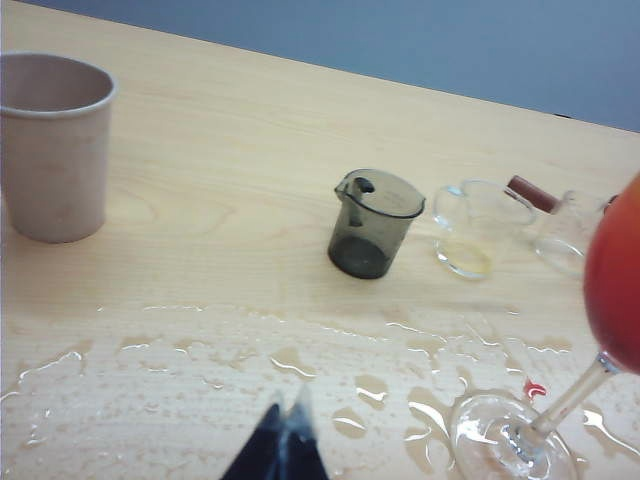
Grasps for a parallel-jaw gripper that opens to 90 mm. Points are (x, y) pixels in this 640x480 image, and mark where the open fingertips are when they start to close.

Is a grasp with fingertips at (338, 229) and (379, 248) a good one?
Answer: No

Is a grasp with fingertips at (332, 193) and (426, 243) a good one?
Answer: Yes

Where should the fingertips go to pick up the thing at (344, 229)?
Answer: [[316, 203], [423, 246]]

